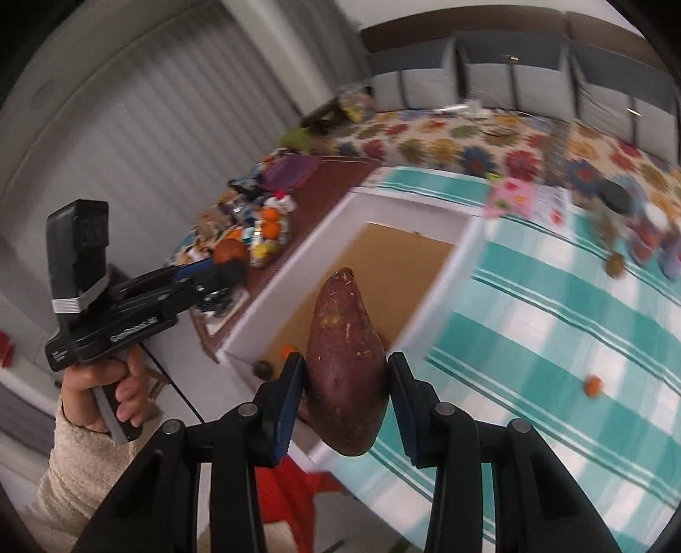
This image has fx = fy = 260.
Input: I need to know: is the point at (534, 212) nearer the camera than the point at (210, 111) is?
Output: yes
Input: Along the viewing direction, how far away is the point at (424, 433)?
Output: 6.9cm
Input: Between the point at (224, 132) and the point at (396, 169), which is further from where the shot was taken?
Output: the point at (224, 132)
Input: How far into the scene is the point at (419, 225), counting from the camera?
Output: 52.0cm
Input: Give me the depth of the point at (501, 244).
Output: 45.2cm
